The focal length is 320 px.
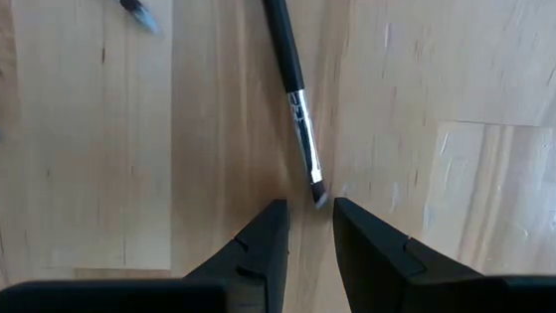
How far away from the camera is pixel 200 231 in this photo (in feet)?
0.333

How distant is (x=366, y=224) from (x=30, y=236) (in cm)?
9.8

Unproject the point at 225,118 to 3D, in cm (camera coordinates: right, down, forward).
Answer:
(-1.5, -1.1, 9.6)

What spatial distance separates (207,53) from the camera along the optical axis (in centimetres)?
9.2

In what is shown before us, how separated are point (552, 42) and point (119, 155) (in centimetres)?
13.9

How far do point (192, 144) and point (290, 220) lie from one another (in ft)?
0.127

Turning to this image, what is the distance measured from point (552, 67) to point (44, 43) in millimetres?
153

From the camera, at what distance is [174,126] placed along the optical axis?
9.5 centimetres

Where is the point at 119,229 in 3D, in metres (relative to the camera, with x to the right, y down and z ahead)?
(-0.048, 0.022, 0.099)

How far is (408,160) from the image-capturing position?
10.3cm

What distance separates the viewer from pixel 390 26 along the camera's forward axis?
9.5 centimetres

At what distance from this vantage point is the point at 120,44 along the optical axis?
3.51 inches

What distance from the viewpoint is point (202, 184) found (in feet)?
0.324

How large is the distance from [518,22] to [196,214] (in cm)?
11.7

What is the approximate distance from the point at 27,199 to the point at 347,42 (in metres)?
0.105

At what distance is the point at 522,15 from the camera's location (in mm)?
97

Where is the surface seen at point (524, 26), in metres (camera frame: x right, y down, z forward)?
(0.078, -0.041, 0.098)

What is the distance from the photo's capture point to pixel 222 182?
0.325 ft
